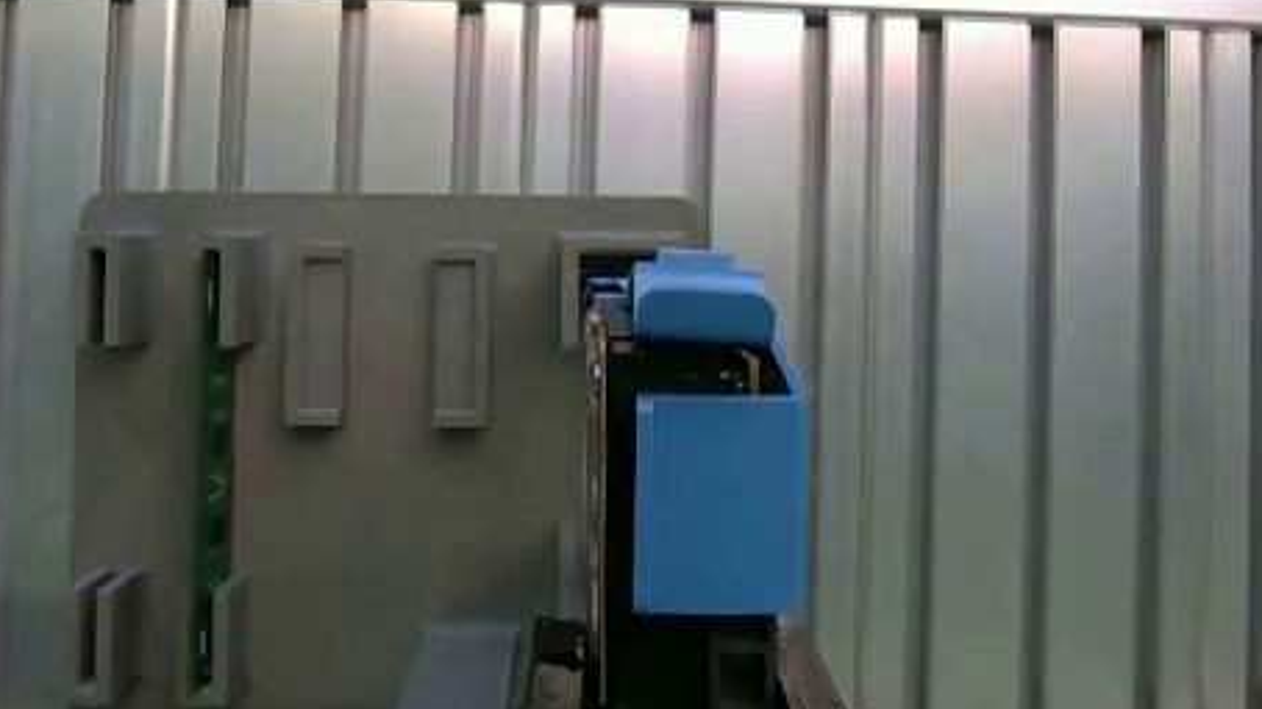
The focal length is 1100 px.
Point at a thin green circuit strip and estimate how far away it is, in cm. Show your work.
Location: (209, 560)
Endpoints: (208, 682), (219, 321)
Size in the image = sqrt((219 - 208)^2 + (682 - 321)^2) = 361 px
Actual size ≈ 11.2 cm
Depth = focal length * actual size / size in the image = 1100 * 11.2 / 361 = 34.1 cm
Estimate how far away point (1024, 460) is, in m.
0.377
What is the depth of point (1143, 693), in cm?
37.6
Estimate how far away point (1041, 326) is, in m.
0.379
